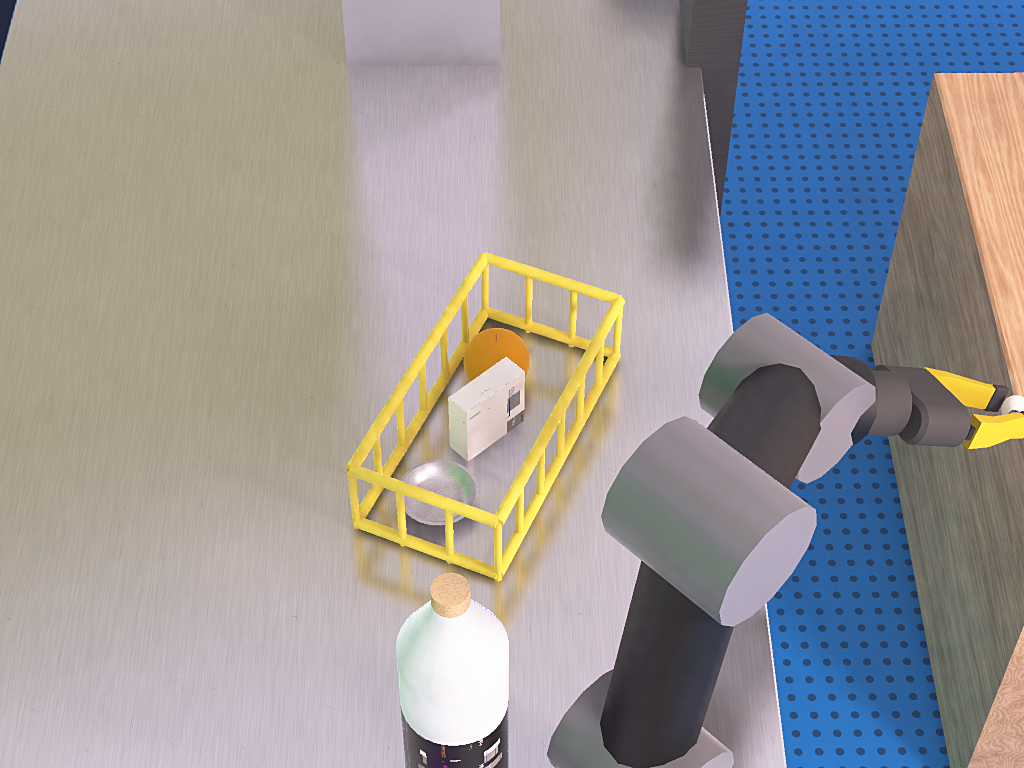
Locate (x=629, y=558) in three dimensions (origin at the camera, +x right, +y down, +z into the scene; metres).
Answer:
(0.113, 0.168, 1.761)

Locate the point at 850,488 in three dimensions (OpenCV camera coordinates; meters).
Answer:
(0.529, 0.163, 2.852)

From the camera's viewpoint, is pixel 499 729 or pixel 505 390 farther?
pixel 505 390

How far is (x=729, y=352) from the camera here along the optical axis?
158.7cm

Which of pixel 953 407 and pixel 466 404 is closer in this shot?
pixel 953 407

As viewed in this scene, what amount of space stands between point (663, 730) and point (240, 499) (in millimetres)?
566

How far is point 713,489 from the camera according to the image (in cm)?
127.1

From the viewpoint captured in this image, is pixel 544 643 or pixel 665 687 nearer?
pixel 665 687

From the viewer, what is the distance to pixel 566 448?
1.83 m

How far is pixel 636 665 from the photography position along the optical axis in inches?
54.73

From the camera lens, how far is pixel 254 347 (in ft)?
6.35

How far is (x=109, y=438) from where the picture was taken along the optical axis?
185.5 cm

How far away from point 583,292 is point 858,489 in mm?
1121

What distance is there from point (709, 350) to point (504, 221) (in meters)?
0.29

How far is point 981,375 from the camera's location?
2.36 m

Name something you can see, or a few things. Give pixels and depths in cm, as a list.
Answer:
- bowl (443, 483): 181.4 cm

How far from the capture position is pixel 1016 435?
5.650ft

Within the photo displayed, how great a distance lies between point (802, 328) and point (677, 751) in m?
1.71
